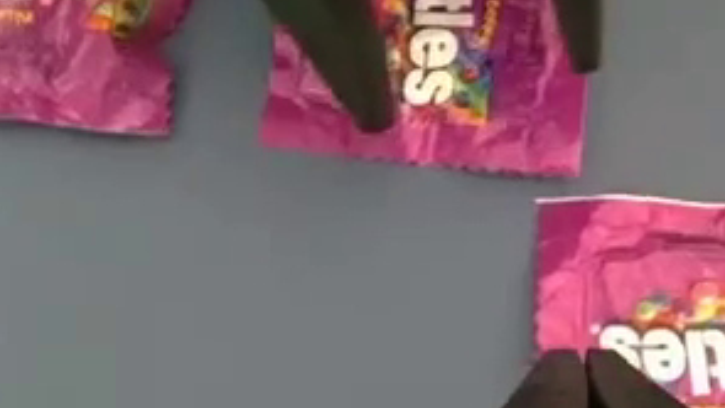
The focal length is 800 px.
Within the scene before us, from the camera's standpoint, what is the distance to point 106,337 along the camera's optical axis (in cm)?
17.8

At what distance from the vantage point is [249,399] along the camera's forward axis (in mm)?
170

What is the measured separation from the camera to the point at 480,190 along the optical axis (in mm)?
176

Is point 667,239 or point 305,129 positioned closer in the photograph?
point 667,239

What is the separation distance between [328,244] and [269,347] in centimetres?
2.5

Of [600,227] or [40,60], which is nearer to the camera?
[600,227]

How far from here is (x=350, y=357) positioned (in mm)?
169

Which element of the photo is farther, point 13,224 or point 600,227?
point 13,224

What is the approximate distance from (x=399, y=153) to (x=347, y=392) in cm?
5.3

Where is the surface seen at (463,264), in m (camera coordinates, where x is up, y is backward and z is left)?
(-0.013, -0.172, -0.022)

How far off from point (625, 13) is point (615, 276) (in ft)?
0.214

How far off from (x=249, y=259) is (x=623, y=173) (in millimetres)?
84

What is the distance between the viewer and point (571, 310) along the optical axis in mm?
163

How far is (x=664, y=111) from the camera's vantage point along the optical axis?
176 millimetres

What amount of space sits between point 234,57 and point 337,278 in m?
0.058

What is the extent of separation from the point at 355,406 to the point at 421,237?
3.8cm

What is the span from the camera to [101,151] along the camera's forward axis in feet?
0.628

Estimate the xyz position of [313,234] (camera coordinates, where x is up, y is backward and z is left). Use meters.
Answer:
(-0.007, -0.179, 0.010)

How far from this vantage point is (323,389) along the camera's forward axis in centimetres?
16.8

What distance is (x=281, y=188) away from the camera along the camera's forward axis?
183 mm

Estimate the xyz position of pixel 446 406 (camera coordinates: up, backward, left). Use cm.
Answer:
(-4.2, -16.3, -1.7)
